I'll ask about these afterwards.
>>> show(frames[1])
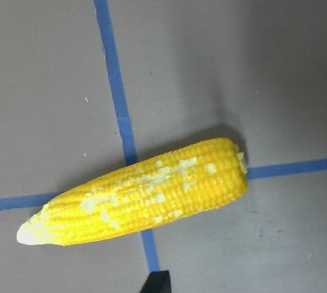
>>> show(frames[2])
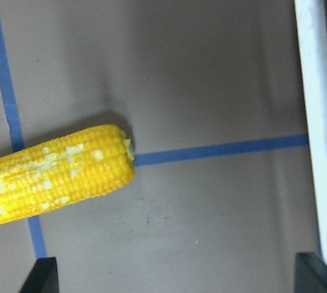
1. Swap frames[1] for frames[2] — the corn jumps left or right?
left
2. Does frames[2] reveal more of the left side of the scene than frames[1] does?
no
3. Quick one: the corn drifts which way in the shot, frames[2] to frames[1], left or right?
right
